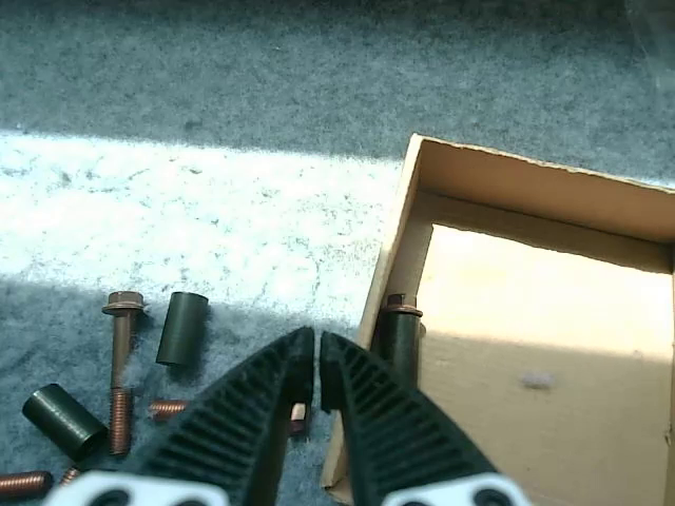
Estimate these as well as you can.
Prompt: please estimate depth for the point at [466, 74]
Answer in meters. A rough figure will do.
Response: Close to 0.29 m.

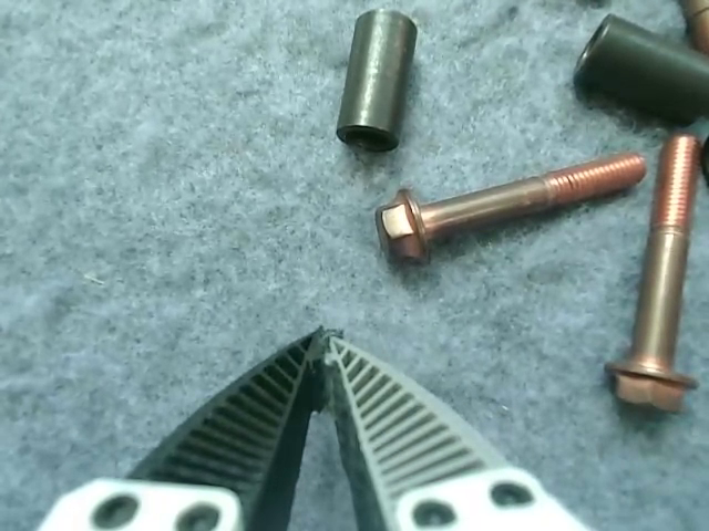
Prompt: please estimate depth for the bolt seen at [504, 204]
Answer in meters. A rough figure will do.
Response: Close to 0.13 m.

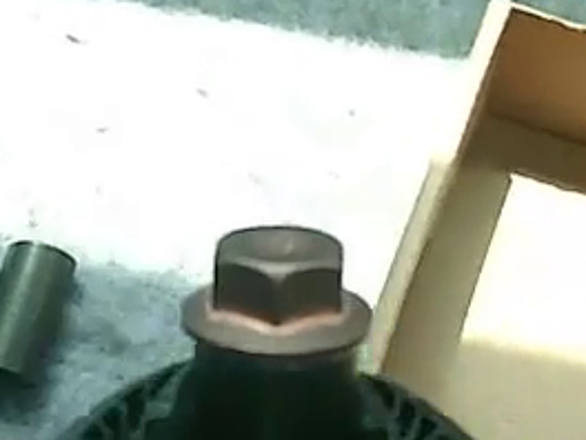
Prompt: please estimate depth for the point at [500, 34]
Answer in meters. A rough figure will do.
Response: Close to 0.25 m.

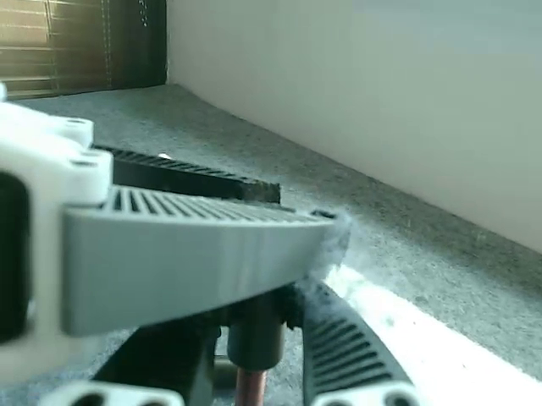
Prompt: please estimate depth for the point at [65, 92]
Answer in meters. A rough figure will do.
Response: Close to 0.65 m.

